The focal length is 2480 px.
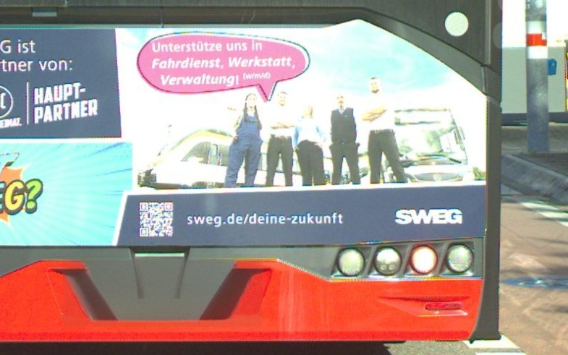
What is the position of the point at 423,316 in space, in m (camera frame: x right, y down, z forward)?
(0.51, 0.51, 9.14)

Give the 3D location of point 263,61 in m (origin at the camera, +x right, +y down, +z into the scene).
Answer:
(-0.07, -0.42, 9.06)

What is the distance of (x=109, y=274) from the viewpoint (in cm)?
912

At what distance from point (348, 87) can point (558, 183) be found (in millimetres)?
15911

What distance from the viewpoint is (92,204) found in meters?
9.07

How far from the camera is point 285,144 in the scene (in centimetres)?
905

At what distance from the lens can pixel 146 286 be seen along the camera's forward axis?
9.13 m

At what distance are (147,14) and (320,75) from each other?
2.20ft

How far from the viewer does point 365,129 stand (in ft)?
29.8

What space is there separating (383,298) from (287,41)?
1.01m

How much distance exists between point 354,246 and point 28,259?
46.9 inches

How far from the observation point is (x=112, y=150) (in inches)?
356

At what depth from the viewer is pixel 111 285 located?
9.09 meters

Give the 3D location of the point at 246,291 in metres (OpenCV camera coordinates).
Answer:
(-0.14, 0.42, 9.23)

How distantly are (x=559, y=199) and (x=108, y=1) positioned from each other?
1471 cm

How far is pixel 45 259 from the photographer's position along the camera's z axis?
9.08m

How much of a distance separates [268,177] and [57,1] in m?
1.00

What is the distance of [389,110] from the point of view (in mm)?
9075
